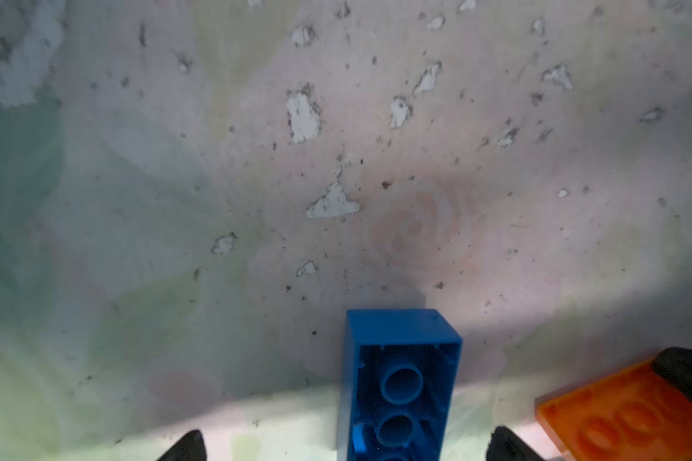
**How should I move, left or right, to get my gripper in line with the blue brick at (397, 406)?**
right

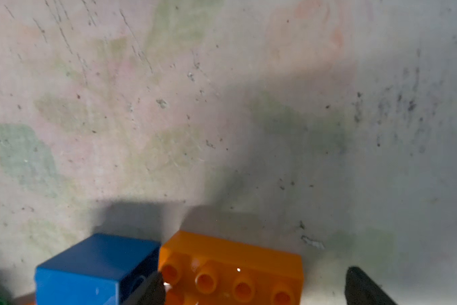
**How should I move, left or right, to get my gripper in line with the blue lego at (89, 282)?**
left

